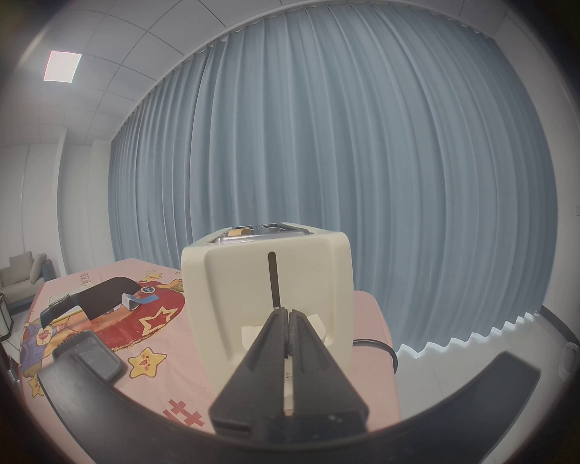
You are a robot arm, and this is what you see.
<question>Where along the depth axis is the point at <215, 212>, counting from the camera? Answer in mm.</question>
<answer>1007</answer>
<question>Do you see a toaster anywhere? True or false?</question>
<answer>true</answer>
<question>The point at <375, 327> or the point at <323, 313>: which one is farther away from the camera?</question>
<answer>point at <375, 327></answer>
